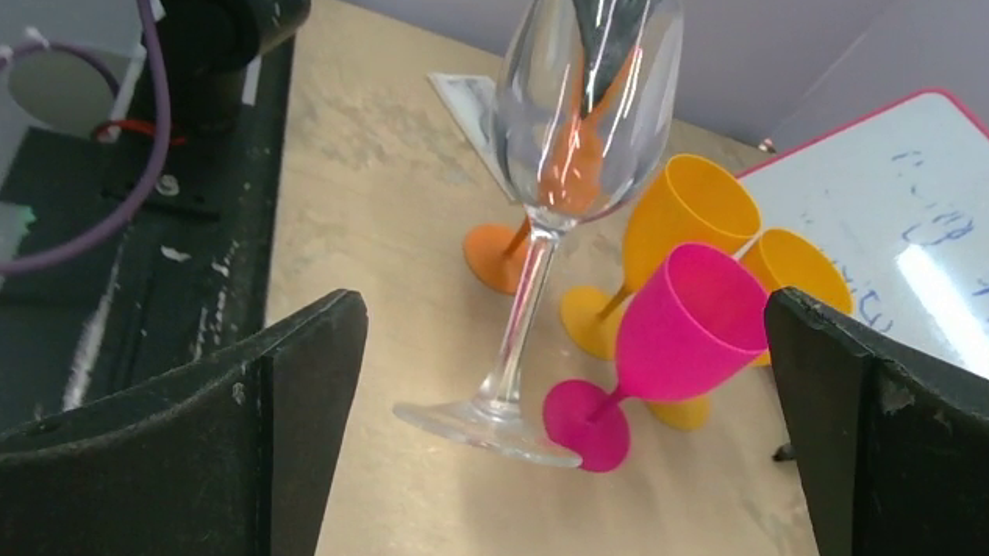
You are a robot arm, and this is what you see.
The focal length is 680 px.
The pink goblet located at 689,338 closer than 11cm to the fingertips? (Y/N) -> N
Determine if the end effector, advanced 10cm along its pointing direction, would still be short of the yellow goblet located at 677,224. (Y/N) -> Y
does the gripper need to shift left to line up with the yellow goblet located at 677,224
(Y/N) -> N
